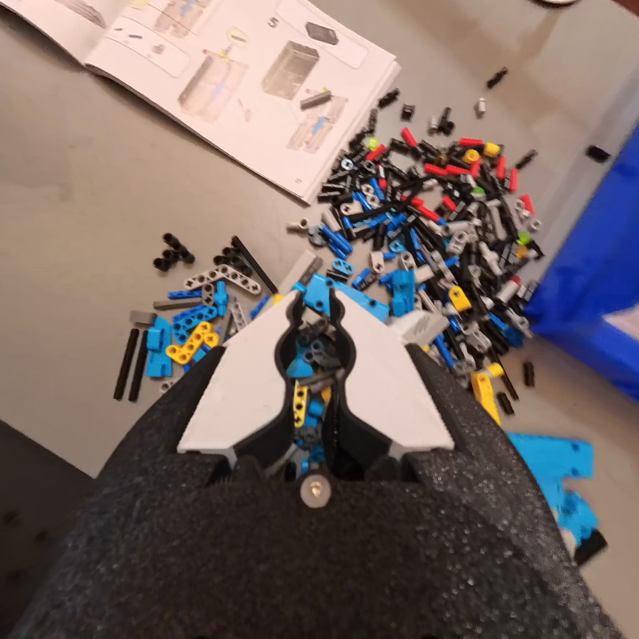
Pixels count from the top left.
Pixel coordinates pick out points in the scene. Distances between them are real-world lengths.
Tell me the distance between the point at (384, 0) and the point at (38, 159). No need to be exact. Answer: Approximately 28 centimetres.
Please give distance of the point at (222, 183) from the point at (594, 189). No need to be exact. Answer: About 27 centimetres apart.
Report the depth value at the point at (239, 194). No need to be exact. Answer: The point at (239, 194) sits about 19 centimetres away.
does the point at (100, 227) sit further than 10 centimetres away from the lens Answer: yes
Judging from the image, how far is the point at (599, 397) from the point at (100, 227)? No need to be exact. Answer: It's about 37 centimetres.
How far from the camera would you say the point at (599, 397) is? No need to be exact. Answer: About 19 centimetres from the camera.
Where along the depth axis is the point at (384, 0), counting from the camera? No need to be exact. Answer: Roughly 20 centimetres from the viewpoint.
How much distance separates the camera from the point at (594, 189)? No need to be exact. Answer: The point at (594, 189) sits about 20 centimetres away.
